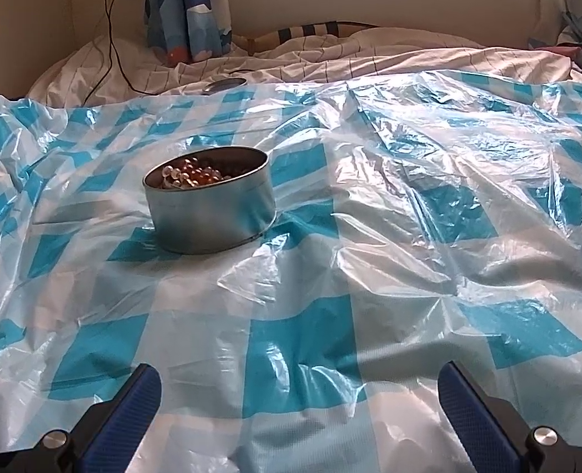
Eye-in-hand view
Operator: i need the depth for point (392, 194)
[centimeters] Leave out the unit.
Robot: 24.6
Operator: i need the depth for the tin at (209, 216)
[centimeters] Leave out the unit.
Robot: 22.1
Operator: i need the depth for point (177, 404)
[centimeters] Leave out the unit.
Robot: 13.3
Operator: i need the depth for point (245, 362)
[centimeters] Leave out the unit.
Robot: 15.0
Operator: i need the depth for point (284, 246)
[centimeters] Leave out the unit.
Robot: 21.7
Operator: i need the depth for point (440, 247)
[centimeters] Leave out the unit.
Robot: 20.2
